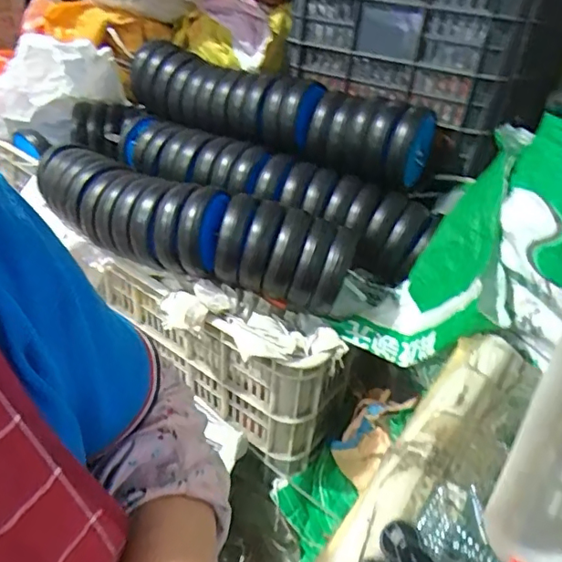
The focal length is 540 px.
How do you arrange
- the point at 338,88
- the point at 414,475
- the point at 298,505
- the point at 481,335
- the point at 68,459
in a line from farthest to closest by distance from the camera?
1. the point at 338,88
2. the point at 298,505
3. the point at 481,335
4. the point at 414,475
5. the point at 68,459

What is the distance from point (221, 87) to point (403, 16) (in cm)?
33.5

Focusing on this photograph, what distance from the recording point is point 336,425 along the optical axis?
36.30 inches

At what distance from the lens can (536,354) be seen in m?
0.67

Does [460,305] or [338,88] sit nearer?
[460,305]

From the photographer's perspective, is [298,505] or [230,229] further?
[298,505]

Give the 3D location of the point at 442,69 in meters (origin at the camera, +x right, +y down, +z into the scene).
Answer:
(0.270, -0.354, 0.897)

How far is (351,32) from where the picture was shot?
93.0cm

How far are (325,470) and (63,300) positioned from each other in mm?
721

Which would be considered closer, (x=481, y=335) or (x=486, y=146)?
(x=481, y=335)

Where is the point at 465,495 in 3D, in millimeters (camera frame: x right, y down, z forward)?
(169, 197, 490)

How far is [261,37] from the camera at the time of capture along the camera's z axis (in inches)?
39.20

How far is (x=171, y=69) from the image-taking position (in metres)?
1.03

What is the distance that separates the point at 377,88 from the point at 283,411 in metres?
0.56

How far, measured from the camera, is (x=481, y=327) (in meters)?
0.63

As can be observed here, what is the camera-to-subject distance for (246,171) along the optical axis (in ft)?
2.98

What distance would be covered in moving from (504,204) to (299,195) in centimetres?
33.5

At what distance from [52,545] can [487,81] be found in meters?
0.86

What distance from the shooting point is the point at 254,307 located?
79.9 cm

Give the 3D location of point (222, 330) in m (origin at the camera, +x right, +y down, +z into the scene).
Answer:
(-0.087, 0.074, 0.794)

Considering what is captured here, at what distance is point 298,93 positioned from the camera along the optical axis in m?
0.92

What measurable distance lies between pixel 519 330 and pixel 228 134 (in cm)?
57.7

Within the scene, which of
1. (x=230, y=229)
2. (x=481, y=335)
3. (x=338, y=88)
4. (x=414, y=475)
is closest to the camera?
(x=414, y=475)
